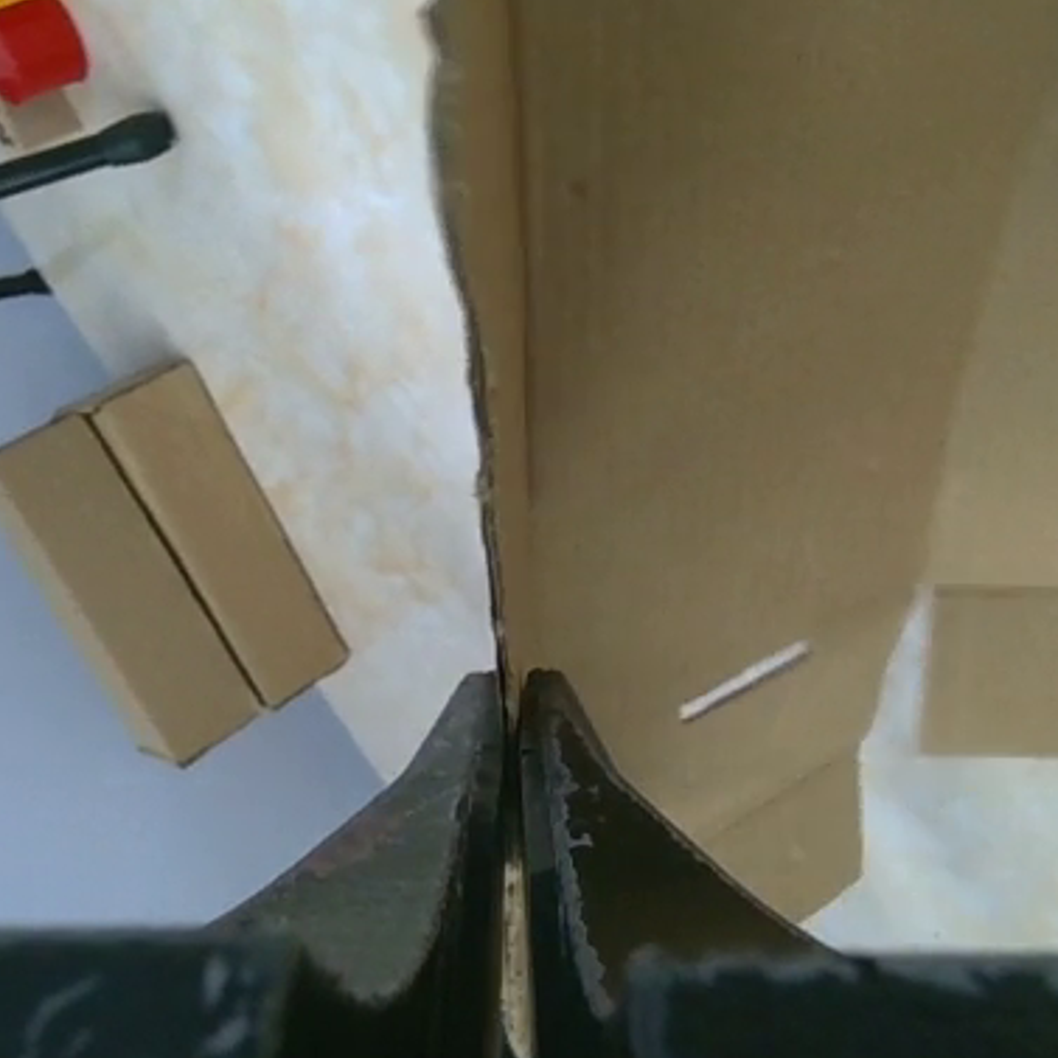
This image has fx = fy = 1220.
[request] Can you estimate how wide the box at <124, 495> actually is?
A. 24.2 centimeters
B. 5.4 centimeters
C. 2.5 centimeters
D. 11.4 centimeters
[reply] D. 11.4 centimeters
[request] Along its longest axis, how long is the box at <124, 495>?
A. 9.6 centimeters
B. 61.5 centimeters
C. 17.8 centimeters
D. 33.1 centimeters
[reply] C. 17.8 centimeters
